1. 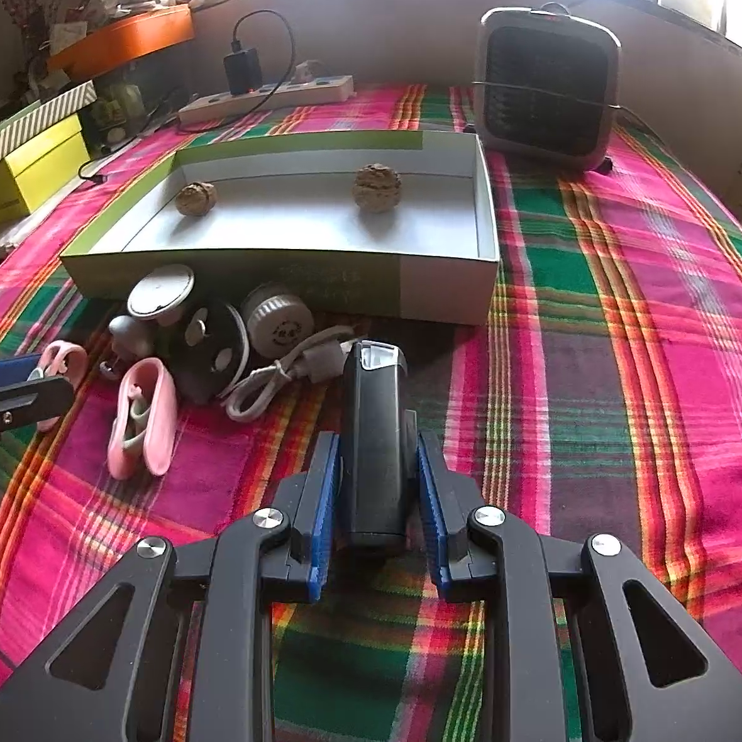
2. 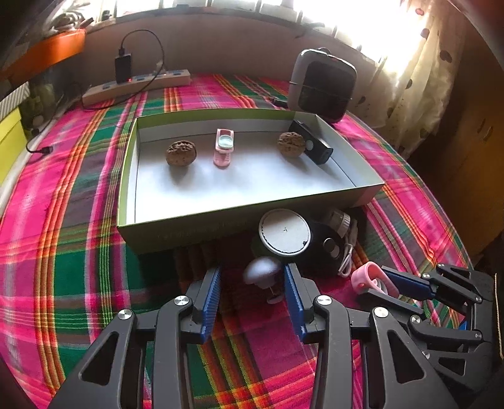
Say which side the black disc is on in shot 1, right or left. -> Left
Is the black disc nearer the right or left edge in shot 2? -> Right
